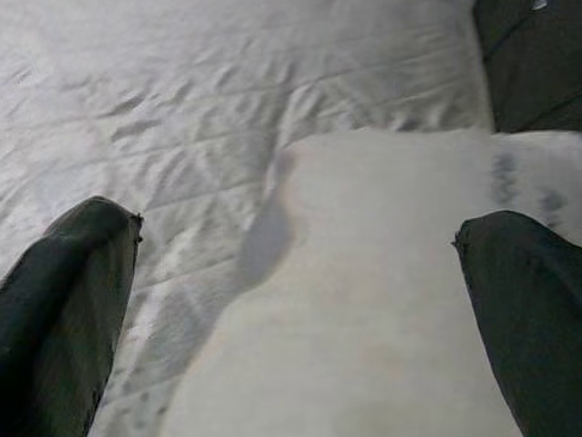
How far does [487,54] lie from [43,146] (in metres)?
0.728

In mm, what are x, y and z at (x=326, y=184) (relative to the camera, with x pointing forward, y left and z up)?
(410, -29, 28)

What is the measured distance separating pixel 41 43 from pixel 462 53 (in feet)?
2.385

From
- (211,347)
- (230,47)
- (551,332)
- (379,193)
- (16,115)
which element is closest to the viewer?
(551,332)

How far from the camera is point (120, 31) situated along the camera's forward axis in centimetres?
80.5

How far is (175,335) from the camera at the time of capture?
442 millimetres

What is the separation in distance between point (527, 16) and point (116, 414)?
744 millimetres

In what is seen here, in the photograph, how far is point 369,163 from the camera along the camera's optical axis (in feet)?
1.420

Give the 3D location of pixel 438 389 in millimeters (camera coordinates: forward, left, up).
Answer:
(259, -75, -87)

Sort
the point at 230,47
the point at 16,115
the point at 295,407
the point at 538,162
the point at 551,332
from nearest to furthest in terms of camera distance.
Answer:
the point at 551,332
the point at 295,407
the point at 538,162
the point at 16,115
the point at 230,47

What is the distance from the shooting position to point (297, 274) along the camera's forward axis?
33.6 cm

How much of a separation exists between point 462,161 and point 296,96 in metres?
0.372

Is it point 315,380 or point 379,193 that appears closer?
point 315,380

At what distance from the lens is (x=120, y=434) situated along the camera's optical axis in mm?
379

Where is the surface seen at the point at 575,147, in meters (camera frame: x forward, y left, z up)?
(0.465, -0.260, 0.065)

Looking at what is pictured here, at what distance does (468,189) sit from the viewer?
387mm

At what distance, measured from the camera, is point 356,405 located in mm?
257

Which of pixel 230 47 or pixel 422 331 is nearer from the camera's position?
pixel 422 331

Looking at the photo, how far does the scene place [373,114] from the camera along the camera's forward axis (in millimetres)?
738

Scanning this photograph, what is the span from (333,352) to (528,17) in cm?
65.6

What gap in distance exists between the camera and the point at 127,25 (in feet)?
2.695

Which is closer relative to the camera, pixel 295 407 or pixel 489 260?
pixel 489 260

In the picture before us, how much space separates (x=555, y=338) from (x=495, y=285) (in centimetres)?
1.8
